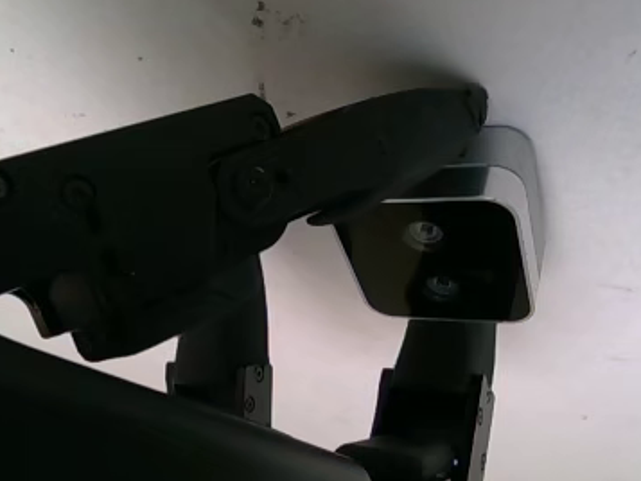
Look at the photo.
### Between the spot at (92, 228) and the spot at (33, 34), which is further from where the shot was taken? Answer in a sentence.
Depth comparison of the spot at (33, 34) and the spot at (92, 228): the farther is the spot at (33, 34).

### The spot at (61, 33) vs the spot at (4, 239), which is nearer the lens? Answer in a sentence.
Between the spot at (61, 33) and the spot at (4, 239), the one closer to the camera is the spot at (4, 239).

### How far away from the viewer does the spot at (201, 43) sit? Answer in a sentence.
From the look of it, the spot at (201, 43) is 149mm from the camera.

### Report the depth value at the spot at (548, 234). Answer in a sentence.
In camera coordinates, the spot at (548, 234) has a depth of 167mm.

